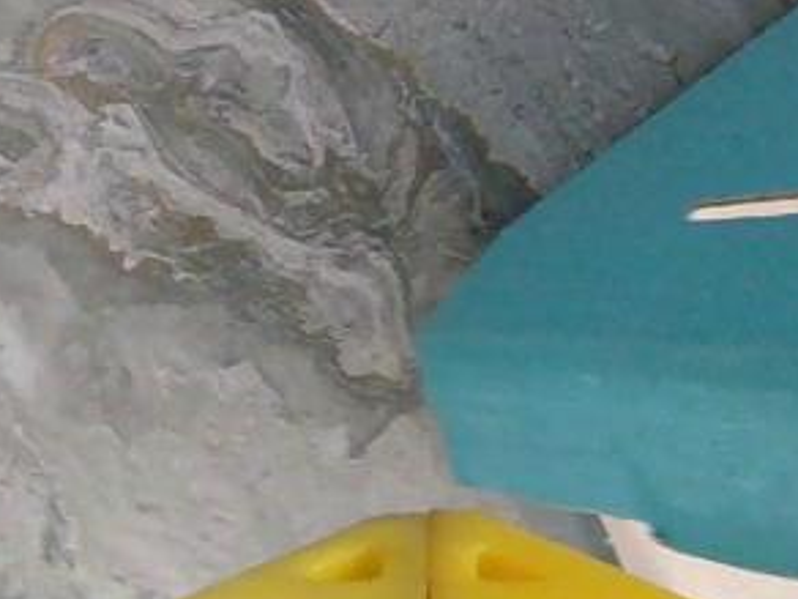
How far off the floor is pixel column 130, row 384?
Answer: 0.0 inches.
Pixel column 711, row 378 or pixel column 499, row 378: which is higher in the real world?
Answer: Pixel column 711, row 378.
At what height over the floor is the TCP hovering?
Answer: 3.6 inches.
